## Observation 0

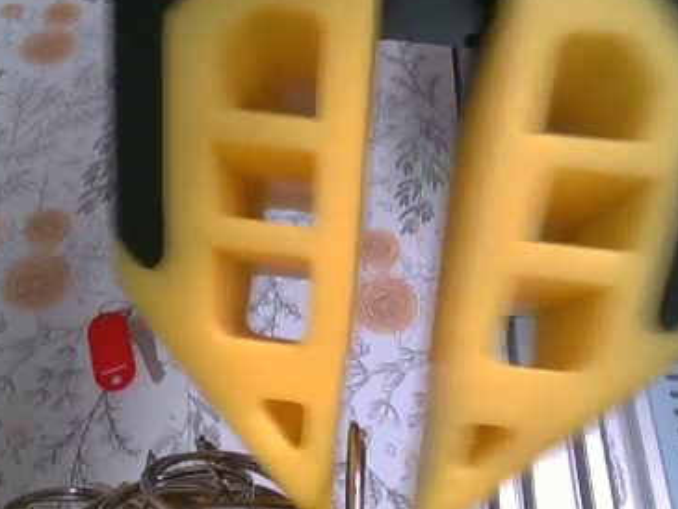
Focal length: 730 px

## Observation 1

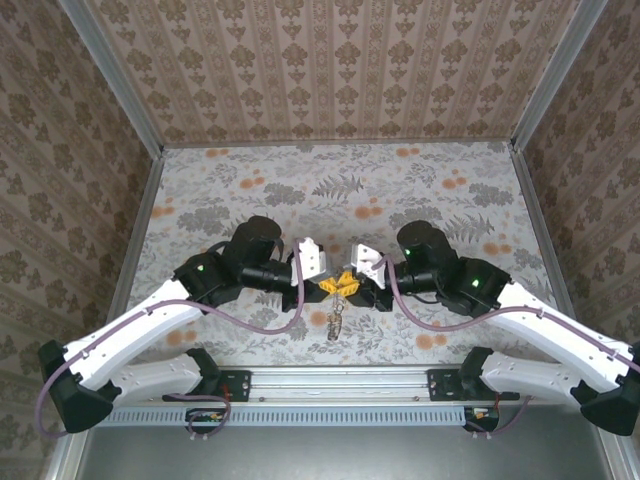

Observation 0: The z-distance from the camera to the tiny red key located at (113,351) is 389 mm.
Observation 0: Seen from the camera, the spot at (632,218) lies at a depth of 75 mm.
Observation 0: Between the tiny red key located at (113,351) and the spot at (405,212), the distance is 198 mm.
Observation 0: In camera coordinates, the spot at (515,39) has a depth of 70 mm.
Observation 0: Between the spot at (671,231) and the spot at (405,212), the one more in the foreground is the spot at (671,231).
